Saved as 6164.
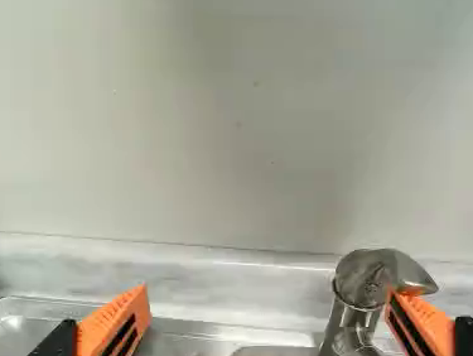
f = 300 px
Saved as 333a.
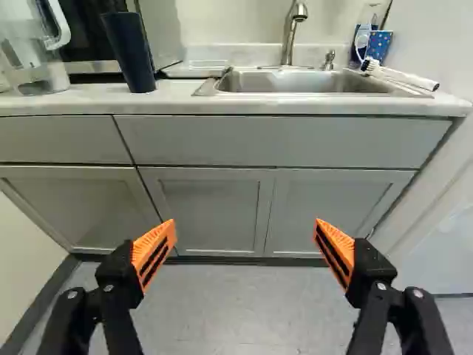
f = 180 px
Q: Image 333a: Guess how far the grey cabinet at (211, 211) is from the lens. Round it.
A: 0.61 m.
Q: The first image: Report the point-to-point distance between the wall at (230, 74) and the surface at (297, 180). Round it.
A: 0.12 m.
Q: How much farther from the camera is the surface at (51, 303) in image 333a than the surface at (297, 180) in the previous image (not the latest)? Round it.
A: 0.41 m.
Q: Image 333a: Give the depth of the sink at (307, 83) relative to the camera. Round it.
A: 0.74 m.
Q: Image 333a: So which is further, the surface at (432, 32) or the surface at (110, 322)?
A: The surface at (432, 32).
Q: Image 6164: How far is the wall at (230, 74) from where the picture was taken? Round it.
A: 0.26 m.
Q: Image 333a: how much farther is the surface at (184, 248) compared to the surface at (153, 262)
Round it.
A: 0.64 m.
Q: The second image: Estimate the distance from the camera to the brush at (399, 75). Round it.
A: 0.55 m.
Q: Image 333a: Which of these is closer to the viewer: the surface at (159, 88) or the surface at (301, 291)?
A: The surface at (159, 88).
